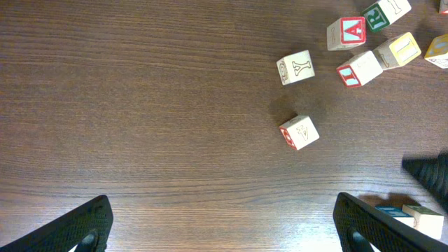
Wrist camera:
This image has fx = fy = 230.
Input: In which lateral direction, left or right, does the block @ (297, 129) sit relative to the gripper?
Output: Right
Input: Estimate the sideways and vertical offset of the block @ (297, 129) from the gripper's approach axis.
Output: 8.5cm right, 4.7cm down
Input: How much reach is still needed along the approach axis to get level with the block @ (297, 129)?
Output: About 16.4cm
